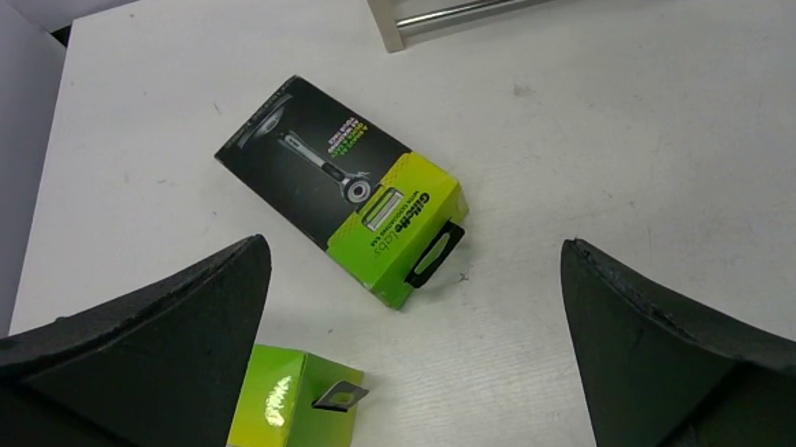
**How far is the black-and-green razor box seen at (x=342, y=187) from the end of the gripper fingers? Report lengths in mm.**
About 252 mm from the black-and-green razor box seen at (x=342, y=187).

